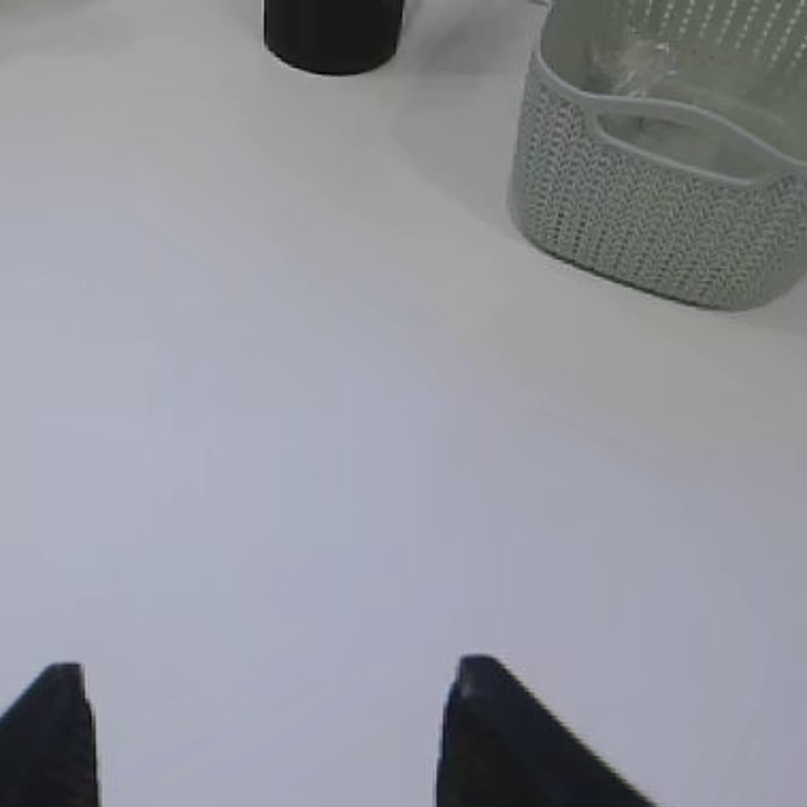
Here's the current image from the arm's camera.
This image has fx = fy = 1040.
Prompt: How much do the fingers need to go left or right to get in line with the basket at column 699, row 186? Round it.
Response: 0.18 m right, approximately.

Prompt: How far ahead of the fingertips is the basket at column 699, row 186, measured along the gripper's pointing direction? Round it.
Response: Close to 0.34 m.

